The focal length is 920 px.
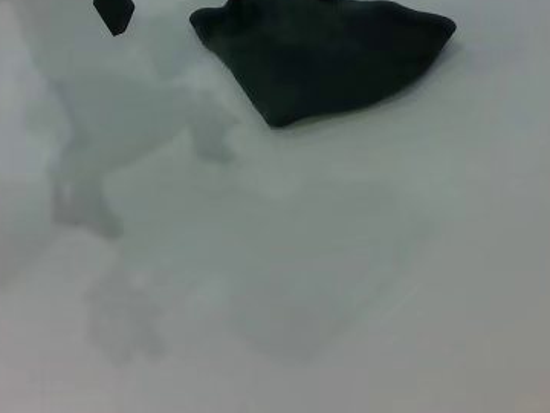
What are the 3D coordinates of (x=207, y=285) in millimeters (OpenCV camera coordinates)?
(-29, 33, 397)

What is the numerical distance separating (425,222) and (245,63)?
0.137 meters

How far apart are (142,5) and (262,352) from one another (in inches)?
10.63

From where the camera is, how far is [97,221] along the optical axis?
1.423 feet

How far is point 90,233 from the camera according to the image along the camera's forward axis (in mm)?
429

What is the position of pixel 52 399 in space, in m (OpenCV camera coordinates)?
(-0.087, 0.075, 0.368)

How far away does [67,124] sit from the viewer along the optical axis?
1.595 ft

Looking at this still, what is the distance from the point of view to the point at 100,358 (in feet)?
1.243

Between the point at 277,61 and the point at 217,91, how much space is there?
4.0 cm

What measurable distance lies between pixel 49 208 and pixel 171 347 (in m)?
0.109

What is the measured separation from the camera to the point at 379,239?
401 mm

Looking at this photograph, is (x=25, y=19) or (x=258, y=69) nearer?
(x=258, y=69)

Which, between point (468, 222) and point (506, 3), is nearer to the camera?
point (468, 222)

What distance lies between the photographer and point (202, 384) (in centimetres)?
36.4

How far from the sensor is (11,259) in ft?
1.391

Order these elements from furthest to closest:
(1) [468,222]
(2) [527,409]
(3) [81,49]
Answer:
(3) [81,49]
(1) [468,222]
(2) [527,409]

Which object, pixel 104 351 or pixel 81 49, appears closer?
pixel 104 351

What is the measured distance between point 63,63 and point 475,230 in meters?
0.260

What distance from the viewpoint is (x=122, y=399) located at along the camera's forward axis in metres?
0.364

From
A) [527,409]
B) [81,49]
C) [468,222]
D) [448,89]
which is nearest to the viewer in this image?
[527,409]

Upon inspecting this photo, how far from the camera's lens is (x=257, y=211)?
0.423 meters

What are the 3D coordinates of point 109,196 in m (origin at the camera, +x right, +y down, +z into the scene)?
(-0.079, -0.005, 0.444)

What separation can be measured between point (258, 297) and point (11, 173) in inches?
6.18
